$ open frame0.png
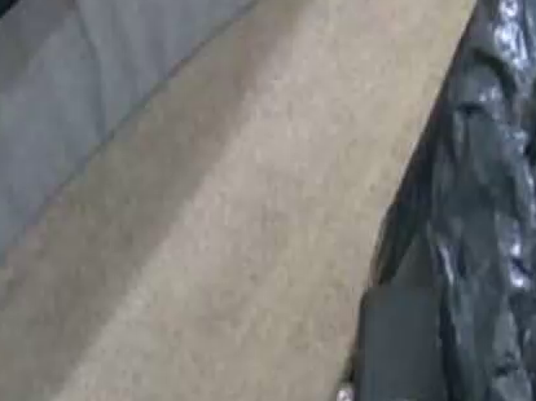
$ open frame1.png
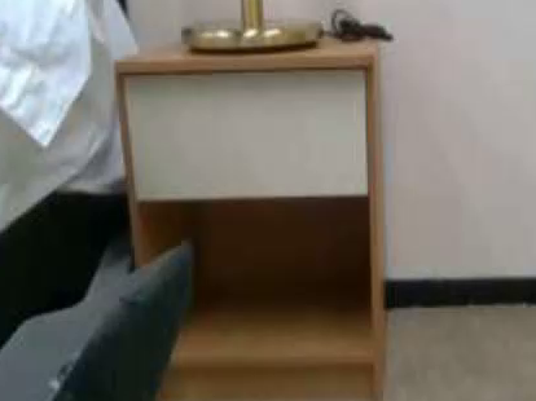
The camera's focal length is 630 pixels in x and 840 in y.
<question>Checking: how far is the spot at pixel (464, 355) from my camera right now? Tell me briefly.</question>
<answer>Roughly 114.3 cm.</answer>
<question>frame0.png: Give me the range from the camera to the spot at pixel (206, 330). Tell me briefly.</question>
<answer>54.9 cm.</answer>
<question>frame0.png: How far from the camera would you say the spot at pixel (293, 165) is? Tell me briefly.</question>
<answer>Around 63.2 cm.</answer>
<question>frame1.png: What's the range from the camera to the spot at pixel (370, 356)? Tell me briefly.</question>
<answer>104.5 cm.</answer>
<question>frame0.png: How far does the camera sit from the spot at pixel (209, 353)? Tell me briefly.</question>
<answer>Estimated at 53.8 cm.</answer>
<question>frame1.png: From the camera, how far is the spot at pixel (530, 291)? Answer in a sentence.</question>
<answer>It's about 127.3 cm away.</answer>
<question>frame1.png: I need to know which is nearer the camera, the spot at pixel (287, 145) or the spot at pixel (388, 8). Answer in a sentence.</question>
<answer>It looks like the spot at pixel (287, 145) is nearer.</answer>
